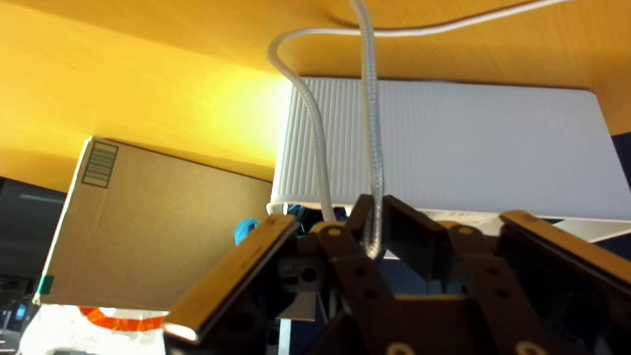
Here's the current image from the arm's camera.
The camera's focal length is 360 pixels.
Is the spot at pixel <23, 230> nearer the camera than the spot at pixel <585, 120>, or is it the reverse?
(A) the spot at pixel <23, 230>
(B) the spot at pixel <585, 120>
(B)
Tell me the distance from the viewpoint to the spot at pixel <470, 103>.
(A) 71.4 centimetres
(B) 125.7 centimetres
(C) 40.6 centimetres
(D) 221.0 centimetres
(C)
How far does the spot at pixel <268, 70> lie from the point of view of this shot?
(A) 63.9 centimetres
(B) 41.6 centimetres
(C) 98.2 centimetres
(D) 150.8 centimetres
(B)
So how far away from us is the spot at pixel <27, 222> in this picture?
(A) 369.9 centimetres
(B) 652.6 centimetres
(A)
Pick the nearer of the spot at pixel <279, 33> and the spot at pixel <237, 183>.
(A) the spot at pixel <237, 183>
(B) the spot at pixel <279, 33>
(B)
